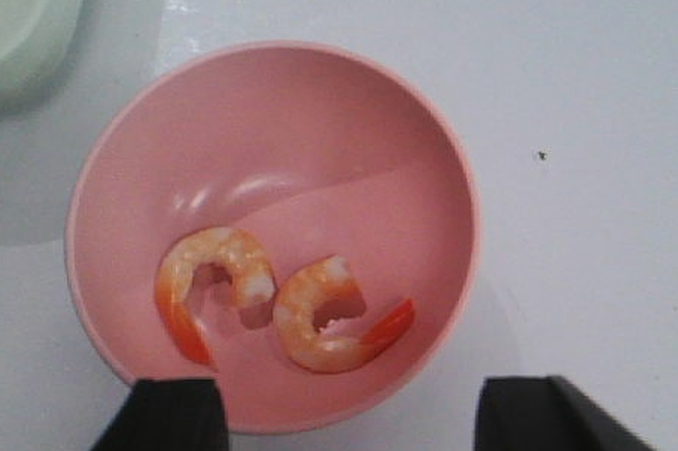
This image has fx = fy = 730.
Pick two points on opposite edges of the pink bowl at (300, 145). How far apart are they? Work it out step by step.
Real size ~ 13.0 cm
Opposite edges: (93, 152), (456, 315)
Apparent size = sqrt((456 - 93)**2 + (315 - 152)**2) = 398 px
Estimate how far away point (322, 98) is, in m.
0.27
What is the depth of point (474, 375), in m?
0.27
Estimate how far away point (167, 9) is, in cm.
33.1
